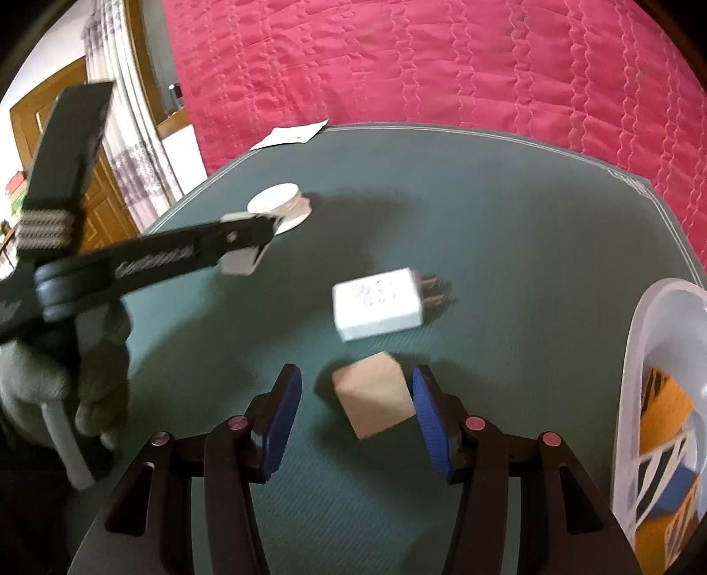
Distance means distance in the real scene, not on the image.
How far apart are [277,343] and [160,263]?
0.288 ft

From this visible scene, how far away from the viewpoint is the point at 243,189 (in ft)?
1.084

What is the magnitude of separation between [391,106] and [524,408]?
1.650 feet

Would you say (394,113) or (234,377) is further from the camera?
(394,113)

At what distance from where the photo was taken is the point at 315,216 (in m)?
0.241

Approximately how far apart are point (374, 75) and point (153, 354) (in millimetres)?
527

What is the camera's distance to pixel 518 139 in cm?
31.6

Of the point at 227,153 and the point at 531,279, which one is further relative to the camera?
the point at 227,153

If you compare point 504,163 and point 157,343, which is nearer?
point 157,343

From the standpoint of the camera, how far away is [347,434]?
116 mm

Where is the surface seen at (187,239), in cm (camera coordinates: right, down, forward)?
(-6.5, -2.3, 9.0)

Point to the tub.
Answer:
(654, 354)

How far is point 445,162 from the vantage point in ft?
0.912

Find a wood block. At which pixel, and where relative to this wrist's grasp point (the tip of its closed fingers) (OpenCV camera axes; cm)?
(374, 400), offset (0.8, 1.0, -1.0)

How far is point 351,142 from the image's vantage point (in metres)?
0.373

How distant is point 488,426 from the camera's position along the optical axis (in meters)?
0.070

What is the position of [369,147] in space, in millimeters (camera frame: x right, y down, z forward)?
(21, -215, 344)

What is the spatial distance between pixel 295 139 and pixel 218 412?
47.2cm

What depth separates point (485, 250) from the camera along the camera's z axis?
0.177 meters
